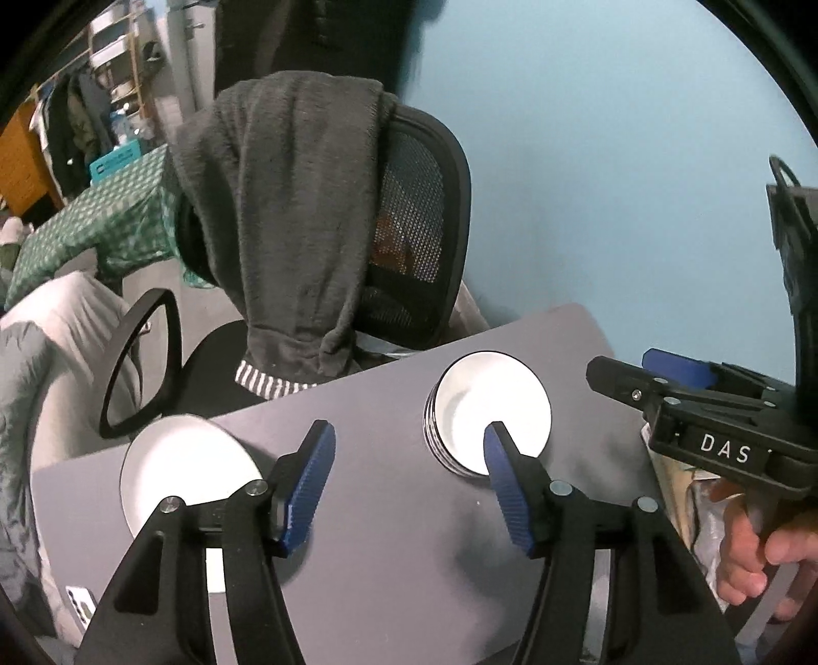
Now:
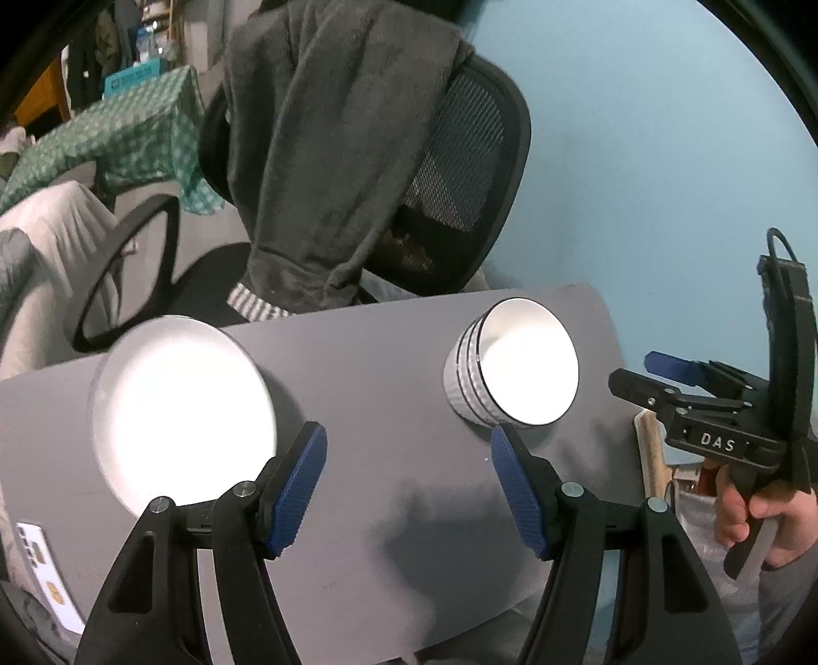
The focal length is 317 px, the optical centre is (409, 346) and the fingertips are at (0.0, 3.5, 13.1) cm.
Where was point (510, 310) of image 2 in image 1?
[471, 363]
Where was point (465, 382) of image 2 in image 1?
[434, 444]
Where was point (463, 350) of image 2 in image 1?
[428, 411]
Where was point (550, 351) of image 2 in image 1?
[521, 394]
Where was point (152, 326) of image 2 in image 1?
[161, 423]
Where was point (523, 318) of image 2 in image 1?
[487, 369]
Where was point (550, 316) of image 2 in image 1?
[514, 363]
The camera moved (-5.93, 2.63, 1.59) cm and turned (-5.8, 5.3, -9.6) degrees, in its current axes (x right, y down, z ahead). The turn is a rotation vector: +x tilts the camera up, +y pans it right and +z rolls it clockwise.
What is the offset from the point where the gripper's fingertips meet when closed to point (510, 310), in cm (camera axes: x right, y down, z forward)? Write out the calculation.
Same point in image 1: (471, 363)
Lens distortion: small
Without the rotation = (471, 363) rotated by (5.8, -5.3, 9.6) degrees = (440, 339)
Shift in x = 440 - 510 = -70 px
Pixels from centre = 440 - 409 = 31 px
Depth = (focal length * move right - pixels from centre * move ahead) / shift = (317 * (-5.93) - 31 * 1.59) / (-70) = (-1879.81 - 49.29) / (-70) = -1929.1 / (-70) = 27.6 cm
Right of the camera: about 9.2 cm
Down from the camera: about -3.3 cm
Offset = (right, down, depth) - fingertips = (9.2, -3.3, 27.6) - (0.0, 3.5, 13.1) = (9.2, -6.8, 14.5) cm
Is that point where the fingertips would close? no
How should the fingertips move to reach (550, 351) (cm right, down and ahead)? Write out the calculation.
Same point in image 1: (521, 394)
Lens distortion: small
Without the rotation = (521, 394) rotated by (5.8, -5.3, 9.6) degrees = (481, 376)
Shift in x = 481 - 550 = -69 px
Pixels from centre = 481 - 409 = 72 px
Depth = (focal length * move right - pixels from centre * move ahead) / shift = (317 * (-5.93) - 72 * 1.59) / (-69) = (-1879.81 - 114.48) / (-69) = -1994.29 / (-69) = 28.9 cm
Right of the camera: about 13.8 cm
Down from the camera: about 0.5 cm
Offset = (right, down, depth) - fingertips = (13.8, 0.5, 28.9) - (0.0, 3.5, 13.1) = (13.8, -3.0, 15.8) cm
Is that point where the fingertips would close? no
